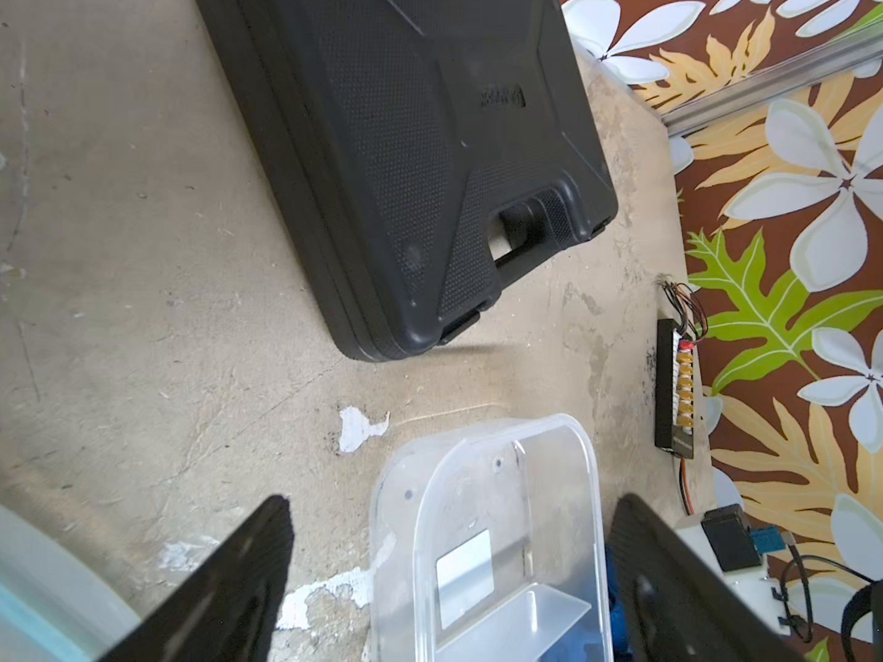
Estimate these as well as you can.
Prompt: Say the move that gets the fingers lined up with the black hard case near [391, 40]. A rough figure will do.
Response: Left 3 cm, up 10 cm

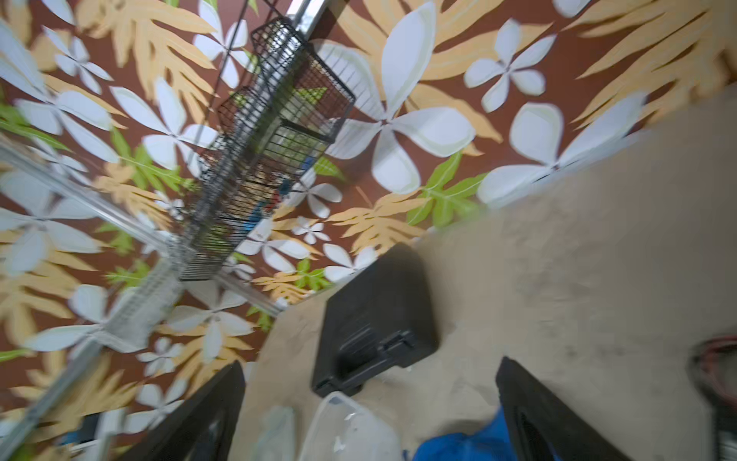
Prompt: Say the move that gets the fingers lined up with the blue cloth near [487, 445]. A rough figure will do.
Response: Right 11 cm, down 18 cm

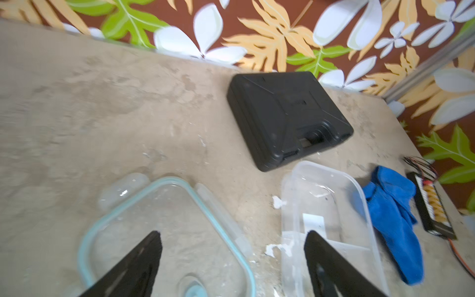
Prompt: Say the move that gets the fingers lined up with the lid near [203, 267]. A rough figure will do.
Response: Left 4 cm, down 15 cm

